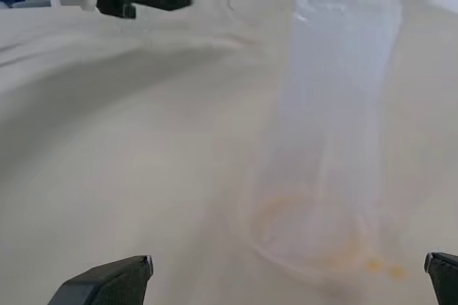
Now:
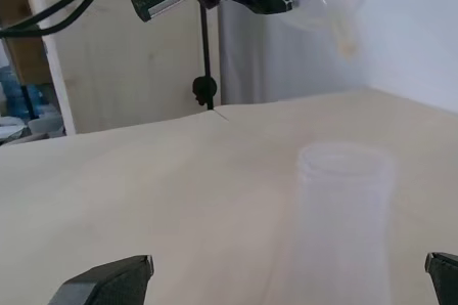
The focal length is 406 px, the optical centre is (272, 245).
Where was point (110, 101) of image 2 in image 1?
out of view
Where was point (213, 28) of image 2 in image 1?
out of view
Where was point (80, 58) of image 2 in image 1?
out of view
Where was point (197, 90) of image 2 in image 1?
out of view
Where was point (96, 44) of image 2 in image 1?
out of view
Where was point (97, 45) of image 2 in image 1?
out of view
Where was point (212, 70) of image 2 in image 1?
out of view
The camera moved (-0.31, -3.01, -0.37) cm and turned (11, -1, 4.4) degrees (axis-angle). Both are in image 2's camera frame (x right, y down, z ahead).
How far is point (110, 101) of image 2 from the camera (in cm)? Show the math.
In image 1: out of view, so can't triangulate
Estimated depth ≈ 98.0 cm
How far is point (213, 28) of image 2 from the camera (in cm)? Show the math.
In image 1: out of view, so can't triangulate
Estimated depth ≈ 101.1 cm
